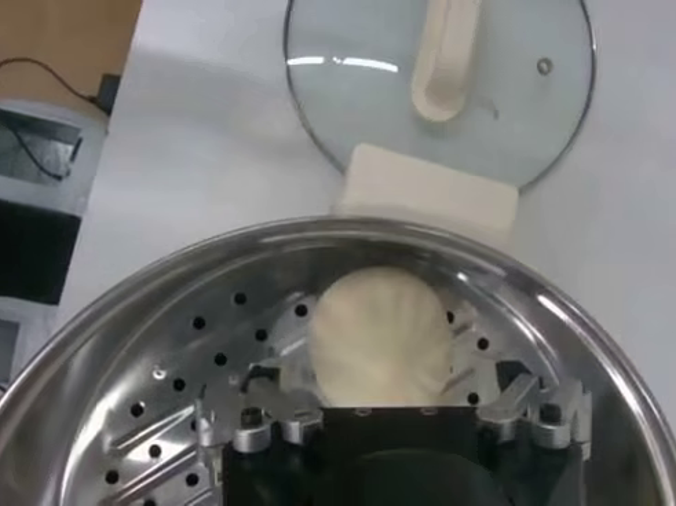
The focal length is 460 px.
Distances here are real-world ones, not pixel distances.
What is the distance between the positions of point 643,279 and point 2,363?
1046mm

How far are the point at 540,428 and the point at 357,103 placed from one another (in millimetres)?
323

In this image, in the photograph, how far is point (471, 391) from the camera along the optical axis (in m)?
0.263

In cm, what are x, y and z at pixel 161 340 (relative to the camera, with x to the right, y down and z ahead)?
(-9.2, 4.6, 24.2)

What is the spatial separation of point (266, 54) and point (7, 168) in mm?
800

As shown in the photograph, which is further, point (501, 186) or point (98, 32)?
point (98, 32)

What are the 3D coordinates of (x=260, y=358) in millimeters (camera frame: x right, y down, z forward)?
(-43, 59, 255)

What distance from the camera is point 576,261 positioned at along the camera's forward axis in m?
0.399

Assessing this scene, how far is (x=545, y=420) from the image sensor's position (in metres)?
0.147

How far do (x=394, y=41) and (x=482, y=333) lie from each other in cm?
27.8

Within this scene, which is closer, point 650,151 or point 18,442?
point 18,442

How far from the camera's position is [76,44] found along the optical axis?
1.159 meters

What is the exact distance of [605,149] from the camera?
0.405 m

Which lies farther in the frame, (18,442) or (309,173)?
(309,173)

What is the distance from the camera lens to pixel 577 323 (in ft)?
0.602

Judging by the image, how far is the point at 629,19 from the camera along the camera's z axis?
16.25 inches

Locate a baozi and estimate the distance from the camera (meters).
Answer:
[379, 340], 0.230 meters

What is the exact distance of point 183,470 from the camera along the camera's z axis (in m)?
0.238
